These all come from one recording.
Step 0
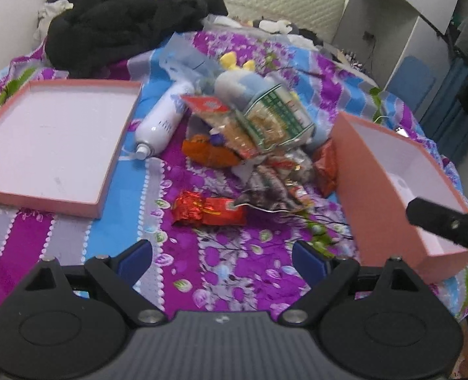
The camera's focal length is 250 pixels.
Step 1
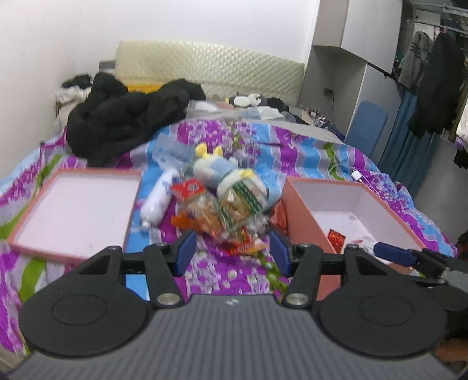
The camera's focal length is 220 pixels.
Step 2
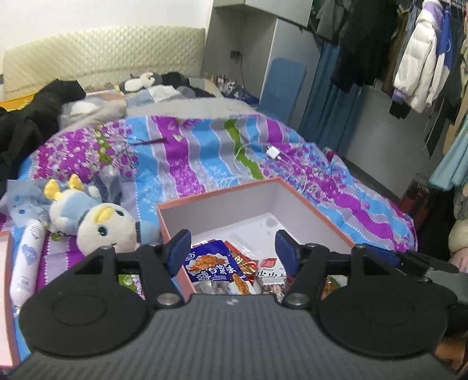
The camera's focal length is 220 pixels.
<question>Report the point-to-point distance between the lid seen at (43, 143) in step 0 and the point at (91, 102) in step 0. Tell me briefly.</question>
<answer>Roughly 15.9 cm.</answer>
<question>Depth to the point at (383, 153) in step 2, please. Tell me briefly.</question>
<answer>Looks like 188.5 cm.</answer>
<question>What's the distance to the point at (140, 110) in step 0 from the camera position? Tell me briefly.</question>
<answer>47.2 cm from the camera.</answer>
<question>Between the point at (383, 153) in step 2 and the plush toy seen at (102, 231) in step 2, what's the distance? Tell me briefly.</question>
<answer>Approximately 240.7 cm.</answer>
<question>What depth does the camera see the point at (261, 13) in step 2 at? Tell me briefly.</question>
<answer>148.1 cm or so.</answer>
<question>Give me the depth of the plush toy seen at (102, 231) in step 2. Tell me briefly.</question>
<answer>I'd say 34.8 cm.</answer>
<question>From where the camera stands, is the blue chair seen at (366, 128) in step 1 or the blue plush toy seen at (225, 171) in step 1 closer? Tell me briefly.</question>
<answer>Pretty sure it's the blue plush toy.</answer>
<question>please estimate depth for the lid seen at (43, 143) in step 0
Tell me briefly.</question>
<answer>33.6 cm.</answer>
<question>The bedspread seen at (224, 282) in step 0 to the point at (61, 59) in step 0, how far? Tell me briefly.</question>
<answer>approx 71.5 cm</answer>
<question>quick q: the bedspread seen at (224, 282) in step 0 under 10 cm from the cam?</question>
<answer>No</answer>
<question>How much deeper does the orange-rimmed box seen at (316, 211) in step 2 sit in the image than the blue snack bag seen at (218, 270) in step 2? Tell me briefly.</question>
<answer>Roughly 7.8 cm.</answer>
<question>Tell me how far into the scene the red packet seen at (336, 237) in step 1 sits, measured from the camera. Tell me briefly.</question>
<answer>54.7 cm or so.</answer>
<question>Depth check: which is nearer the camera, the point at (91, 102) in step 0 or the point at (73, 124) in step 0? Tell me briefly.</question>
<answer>The closer one is the point at (73, 124) in step 0.</answer>
